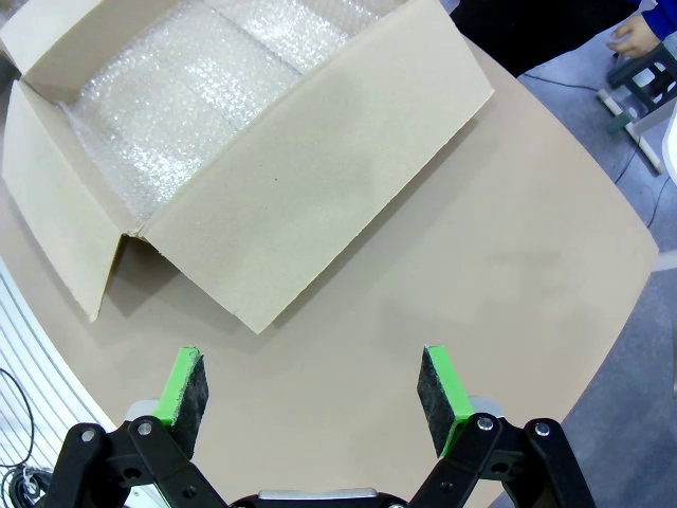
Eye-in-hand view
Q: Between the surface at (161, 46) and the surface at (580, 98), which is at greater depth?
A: The surface at (580, 98) is farther.
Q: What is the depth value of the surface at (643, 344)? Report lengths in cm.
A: About 124.0 cm from the camera.
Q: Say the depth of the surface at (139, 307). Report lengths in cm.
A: Approximately 34.2 cm.
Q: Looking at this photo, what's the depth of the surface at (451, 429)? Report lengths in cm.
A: 9.9 cm or so.
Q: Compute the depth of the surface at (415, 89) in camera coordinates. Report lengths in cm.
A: The depth is 30.6 cm.
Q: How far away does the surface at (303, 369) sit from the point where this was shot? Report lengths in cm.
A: I'd estimate 34.2 cm.
